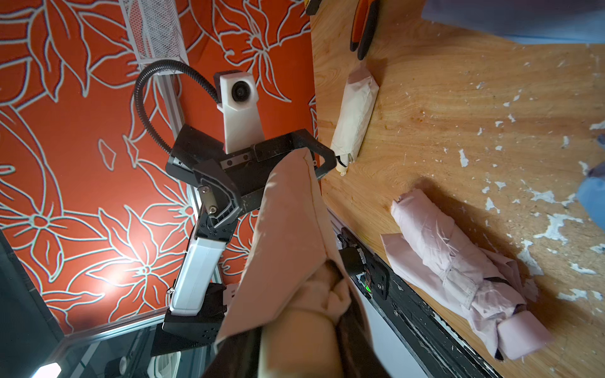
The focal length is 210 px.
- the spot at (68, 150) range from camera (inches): 23
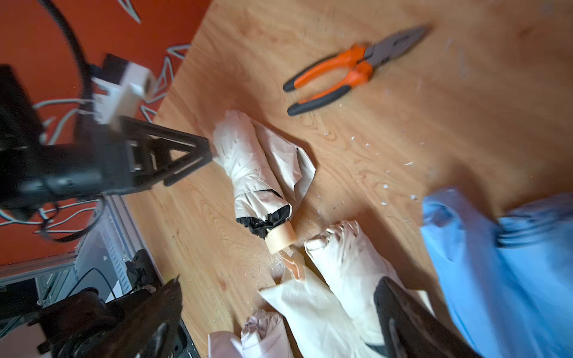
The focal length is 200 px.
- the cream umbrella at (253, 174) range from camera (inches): 10
